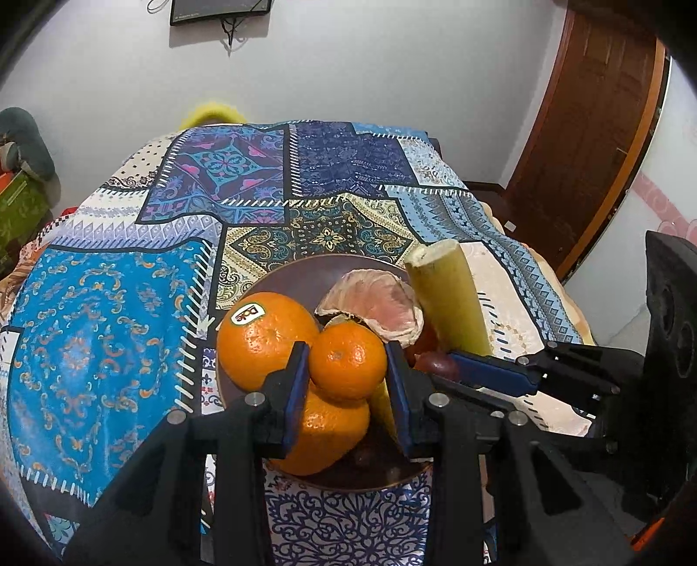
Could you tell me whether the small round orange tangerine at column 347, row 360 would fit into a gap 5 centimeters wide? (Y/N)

Y.

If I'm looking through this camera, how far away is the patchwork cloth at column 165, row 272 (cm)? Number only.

21.7

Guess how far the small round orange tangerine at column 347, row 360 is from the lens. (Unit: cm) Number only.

10.0

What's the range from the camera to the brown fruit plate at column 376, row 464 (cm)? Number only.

14.2

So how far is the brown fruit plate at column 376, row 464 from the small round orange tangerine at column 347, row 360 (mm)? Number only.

99

